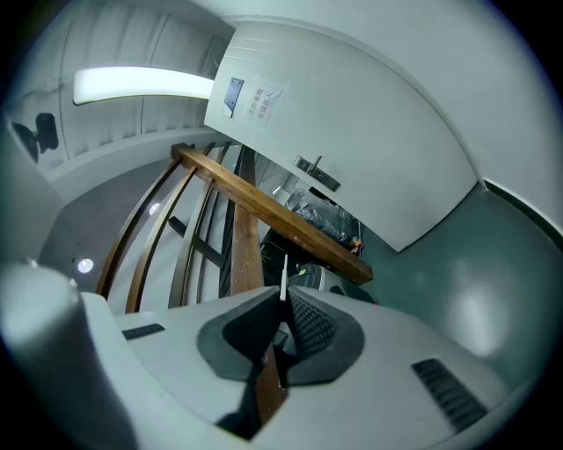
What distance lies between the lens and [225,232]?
92.90 inches

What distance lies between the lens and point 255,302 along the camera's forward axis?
0.08m

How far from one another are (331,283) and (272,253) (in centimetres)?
82.4

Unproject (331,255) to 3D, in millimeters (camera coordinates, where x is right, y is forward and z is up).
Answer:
(406, 1062, -270)

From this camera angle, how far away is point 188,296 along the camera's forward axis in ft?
4.88

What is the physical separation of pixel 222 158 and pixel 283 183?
3824mm

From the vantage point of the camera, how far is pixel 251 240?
0.94 meters

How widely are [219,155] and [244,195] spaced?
0.82 m

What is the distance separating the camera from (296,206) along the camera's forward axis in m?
1.56

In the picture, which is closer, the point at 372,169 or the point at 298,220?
the point at 372,169

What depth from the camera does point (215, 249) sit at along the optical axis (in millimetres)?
2120

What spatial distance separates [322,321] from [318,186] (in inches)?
36.52

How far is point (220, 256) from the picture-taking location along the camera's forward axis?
201.2cm

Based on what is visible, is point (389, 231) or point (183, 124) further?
point (183, 124)

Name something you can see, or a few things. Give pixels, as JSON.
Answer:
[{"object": "thin metal key", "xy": [284, 276]}]

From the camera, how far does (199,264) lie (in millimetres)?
1837

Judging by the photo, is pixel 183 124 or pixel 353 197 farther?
pixel 183 124

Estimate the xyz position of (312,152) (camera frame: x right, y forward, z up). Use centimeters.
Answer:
(19.2, 78.6, 45.6)
